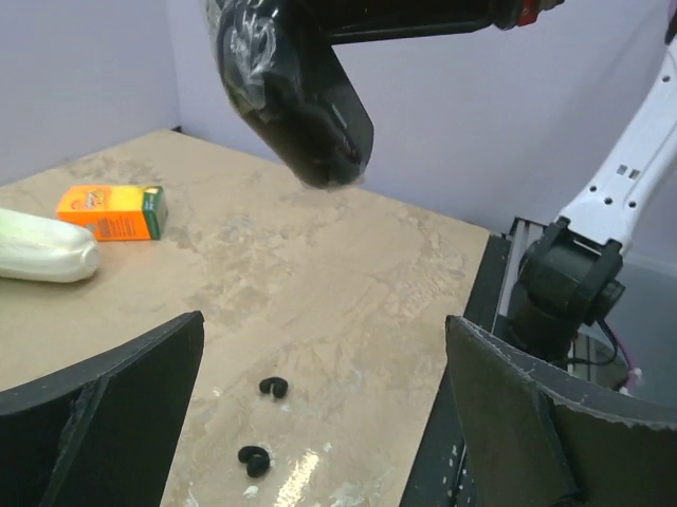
Of the surface at 489,326 and the glossy black rounded charging case near 307,106, nearest the camera position is the glossy black rounded charging case near 307,106.
Of the beige stone-look table near 349,264 and the surface at 385,227, nearest the camera position is the beige stone-look table near 349,264.
Of the surface at 270,428 and the surface at 440,266, nearest the camera position is the surface at 270,428.
Of the surface at 492,195 and the surface at 650,77, nearest the camera position is the surface at 650,77.
The real-world distance between the glossy black rounded charging case near 307,106 and the beige stone-look table near 349,264 is approximately 0.459 m.
